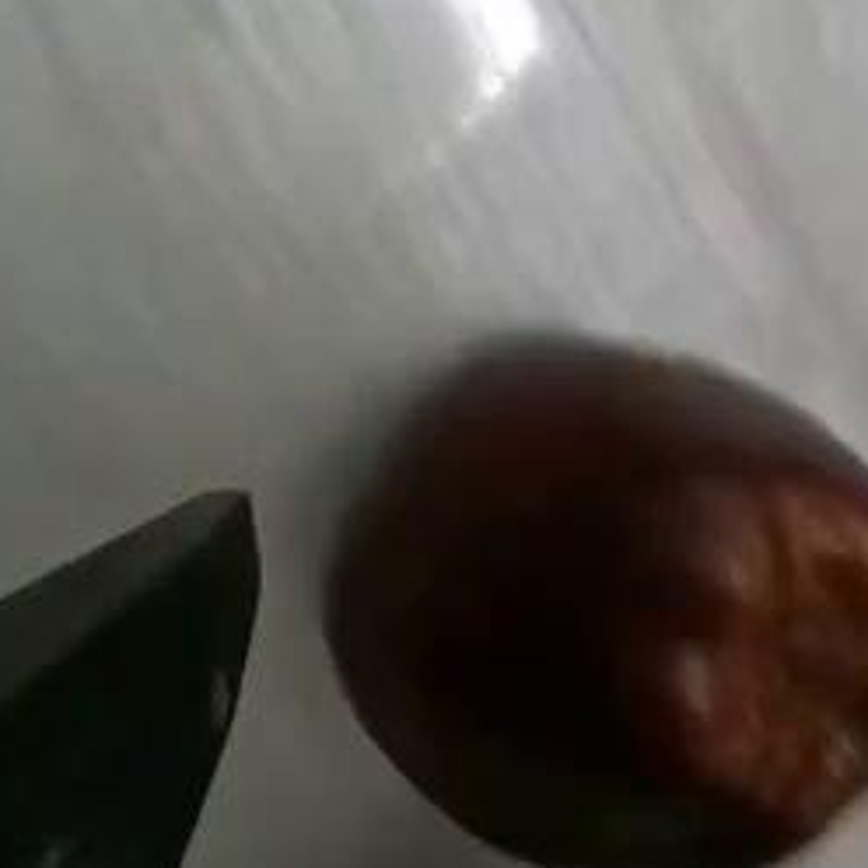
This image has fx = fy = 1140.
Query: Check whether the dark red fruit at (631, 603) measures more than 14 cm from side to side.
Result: No
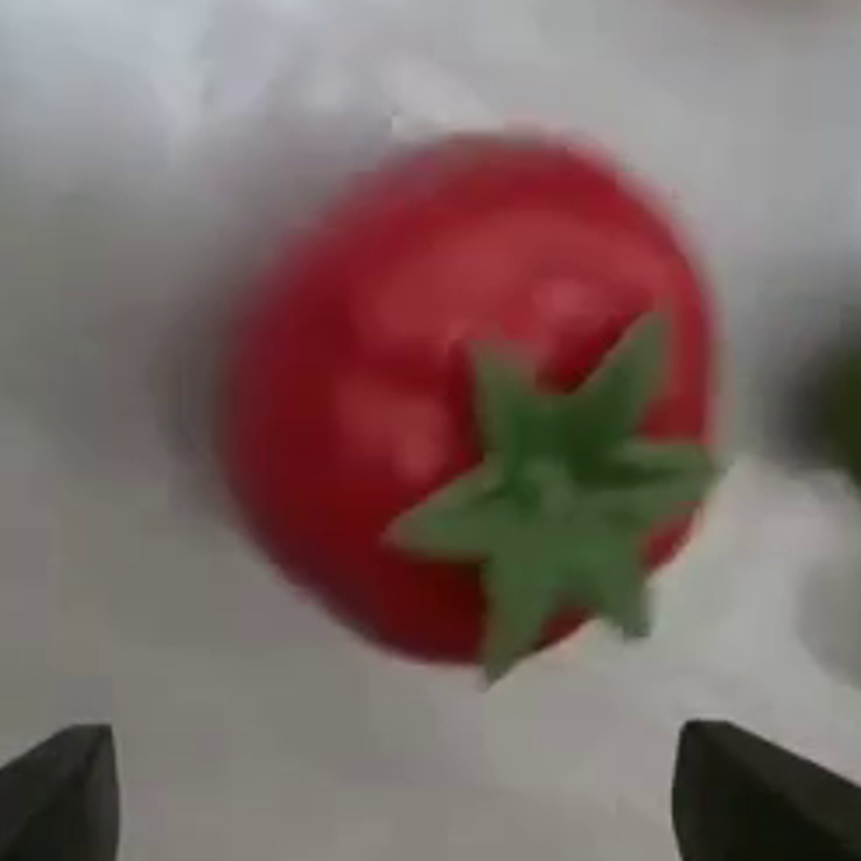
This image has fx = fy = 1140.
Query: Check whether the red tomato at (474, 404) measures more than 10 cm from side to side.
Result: No
